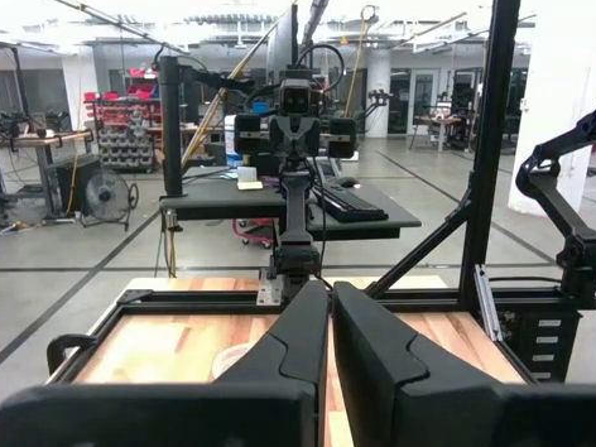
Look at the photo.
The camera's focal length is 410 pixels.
Input: Depth to point (366, 44), please. (in feet)
Output: 14.9 ft
Input: please estimate depth for point (591, 210)
(in feet)
Output: 12.7 ft
Input: In terms of depth, which comes first from the camera: point (330, 226) or point (547, 113)?
Output: Point (330, 226)
